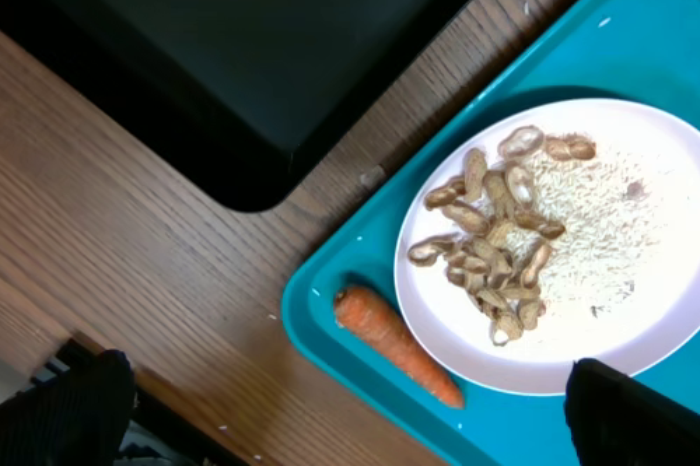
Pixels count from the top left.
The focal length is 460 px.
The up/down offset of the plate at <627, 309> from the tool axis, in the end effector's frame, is 4 in down.
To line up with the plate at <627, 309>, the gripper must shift right.
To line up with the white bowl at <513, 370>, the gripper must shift right.
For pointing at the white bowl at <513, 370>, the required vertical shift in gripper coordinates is down.
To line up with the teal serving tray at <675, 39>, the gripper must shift right.
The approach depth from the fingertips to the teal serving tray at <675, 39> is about 7 in.
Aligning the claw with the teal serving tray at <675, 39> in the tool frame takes 6 in right and 2 in up.
